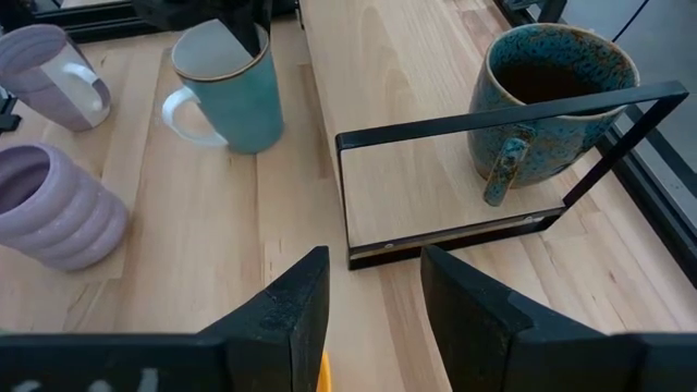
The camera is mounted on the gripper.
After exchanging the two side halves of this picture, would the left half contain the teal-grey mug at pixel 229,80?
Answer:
No
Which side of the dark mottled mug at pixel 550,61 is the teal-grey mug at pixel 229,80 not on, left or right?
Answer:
Right
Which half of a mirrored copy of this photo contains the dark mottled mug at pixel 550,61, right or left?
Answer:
Left
